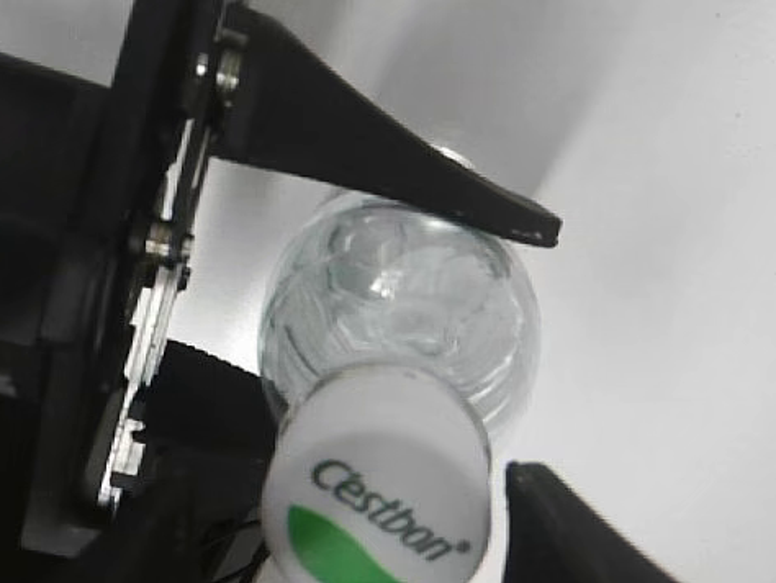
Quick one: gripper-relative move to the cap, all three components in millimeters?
3 mm to the right, then 14 mm up, then 15 mm back.
